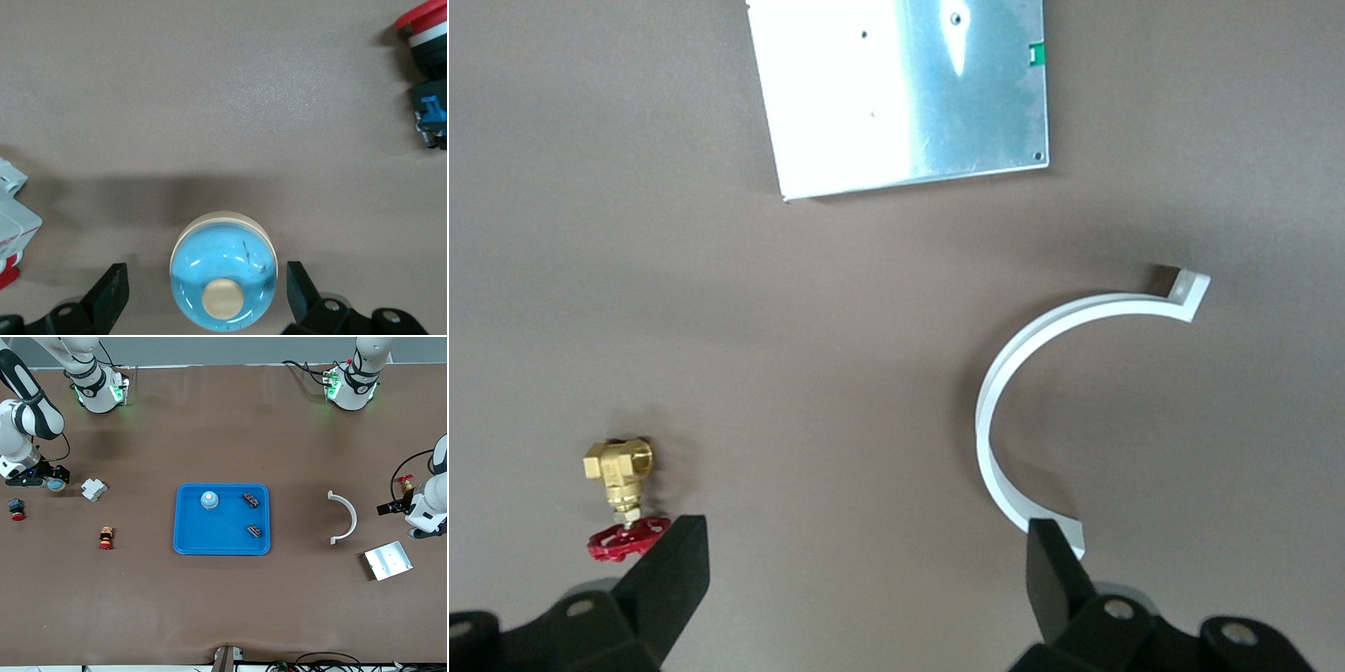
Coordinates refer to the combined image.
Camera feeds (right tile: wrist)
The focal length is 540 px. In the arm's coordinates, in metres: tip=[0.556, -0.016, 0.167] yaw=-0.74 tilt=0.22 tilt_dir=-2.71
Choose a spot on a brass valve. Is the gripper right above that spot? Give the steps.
Brass valve: at (618, 488)
Spot straight below the gripper: (908, 362)
Gap right in the picture ≈ -0.189 m
Gap up in the picture ≈ -0.083 m
Picture right, in the arm's axes = (cos(yaw), sin(yaw)) = (cos(-0.74), sin(-0.74)) = (0.738, -0.674)
Picture up, in the arm's axes = (-sin(yaw), cos(yaw)) = (0.674, 0.738)
Move = gap right × picture right + gap up × picture up = -0.189 × (0.738, -0.674) + (-0.083) × (0.674, 0.738) = (-0.195, 0.066) m
Goal = tip + move = (0.556, -0.016) + (-0.195, 0.066) = (0.361, 0.050) m
Length of the move = √((-0.195)² + 0.066²) = 0.206 m
Lined up (within 0.02 m)? 0.206 ≥ 0.02, so no
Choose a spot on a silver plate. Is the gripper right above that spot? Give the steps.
Silver plate: at (905, 91)
Spot straight below the gripper: (908, 362)
Gap right in the picture ≈ 0.004 m
Gap up in the picture ≈ 0.146 m
Picture right, in the arm's axes = (cos(yaw), sin(yaw)) = (cos(-0.74), sin(-0.74)) = (0.738, -0.674)
Picture up, in the arm's axes = (-sin(yaw), cos(yaw)) = (0.674, 0.738)
Move = gap right × picture right + gap up × picture up = 0.004 × (0.738, -0.674) + 0.146 × (0.674, 0.738) = (0.101, 0.105) m
Goal = tip + move = (0.556, -0.016) + (0.101, 0.105) = (0.657, 0.089) m
Length of the move = √(0.101² + 0.105²) = 0.146 m
Lined up (within 0.02 m)? 0.146 ≥ 0.02, so no
